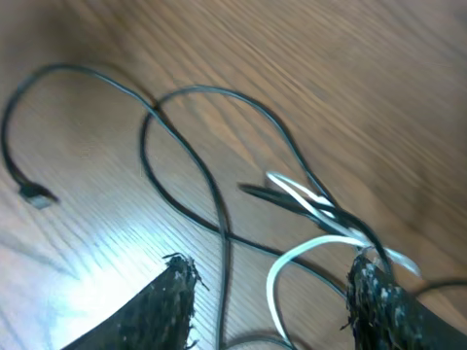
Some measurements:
Find the left/right offset of the small plug near (34, 192) relative to the tips of the gripper.
Options: left 8.7 inches | right 8.7 inches
left 8.7 inches
How far from the camera would you say the small plug near (34, 192) is?
Options: 23.8 inches | 11.8 inches
11.8 inches
